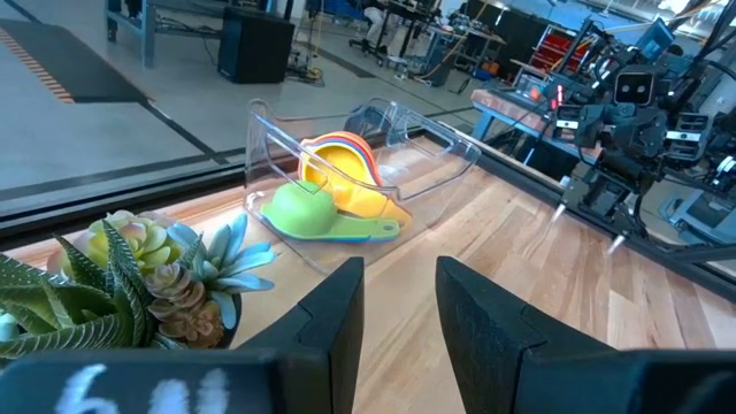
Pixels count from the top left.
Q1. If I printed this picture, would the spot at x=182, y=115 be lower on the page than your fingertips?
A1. No.

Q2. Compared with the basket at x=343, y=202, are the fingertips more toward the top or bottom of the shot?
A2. The fingertips are closer to the bottom edge than the basket at x=343, y=202.

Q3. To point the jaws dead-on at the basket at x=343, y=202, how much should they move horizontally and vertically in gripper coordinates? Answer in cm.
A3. It's 3.9 centimeters to the left and 6.7 centimeters down.

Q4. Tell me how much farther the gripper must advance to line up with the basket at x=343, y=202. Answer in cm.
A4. 26.2 centimeters more.

